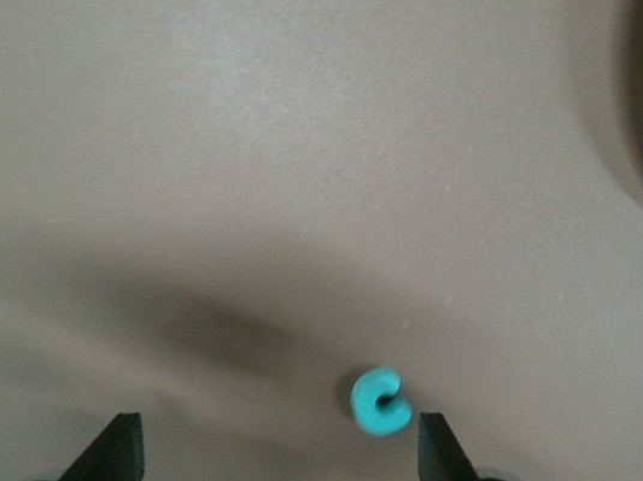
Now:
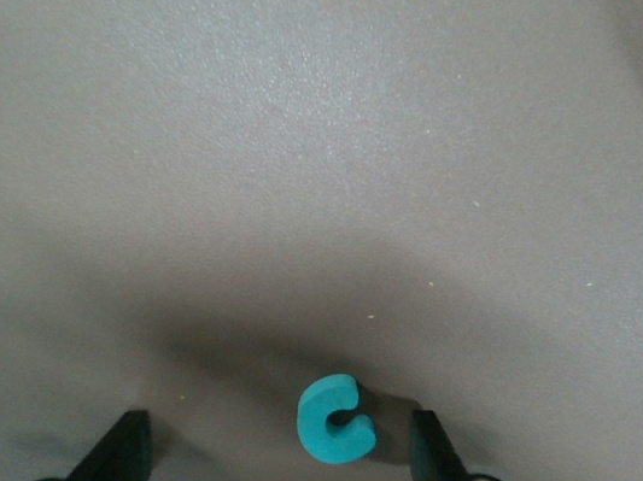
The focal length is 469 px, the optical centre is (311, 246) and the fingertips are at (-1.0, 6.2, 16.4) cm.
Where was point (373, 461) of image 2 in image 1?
[406, 431]
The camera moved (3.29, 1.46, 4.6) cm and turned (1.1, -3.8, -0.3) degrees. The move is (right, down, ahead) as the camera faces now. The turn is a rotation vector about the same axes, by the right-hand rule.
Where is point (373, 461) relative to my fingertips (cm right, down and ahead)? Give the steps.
In image 1: (406, 431)
Lens distortion: small
With the camera's turn undone = (406, 431) rotated by (-1.1, 3.8, 0.3) degrees = (439, 445)
Shift in x = 439 − 373 = 66 px
Pixels from centre = 439 − 311 = 128 px
Depth = (focal length × move right − pixels from centre × move ahead) ÷ shift = (469 × 3.29 − 128 × 4.6) ÷ 66 = (1543.01 − 588.8) ÷ 66 = 954.21 ÷ 66 = 14.5 cm
Right of the camera = (x − centre x) × depth ÷ focal length = (373 − 311) × 14.5 ÷ 469 = 1.9 cm
Down from the camera = (y − centre y) × depth ÷ focal length = (461 − 246) × 14.5 ÷ 469 = 6.6 cm
From the fingertips = (right, down, depth) − fingertips = (1.9, 6.6, 14.5) − (-1.0, 6.2, 16.4) = (2.9, 0.4, -1.9) cm
Is that point where the fingertips would close? maybe
